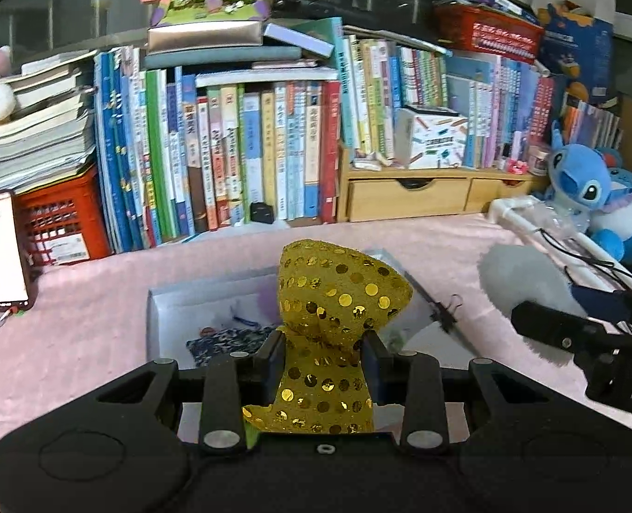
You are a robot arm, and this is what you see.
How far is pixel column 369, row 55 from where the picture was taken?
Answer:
roughly 0.480 meters
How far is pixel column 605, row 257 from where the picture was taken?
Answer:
roughly 0.446 meters
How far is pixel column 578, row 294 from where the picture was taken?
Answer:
roughly 0.171 meters
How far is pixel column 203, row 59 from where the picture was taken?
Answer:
roughly 0.386 meters
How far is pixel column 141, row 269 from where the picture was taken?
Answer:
roughly 0.427 meters
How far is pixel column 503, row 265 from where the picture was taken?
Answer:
roughly 0.170 meters
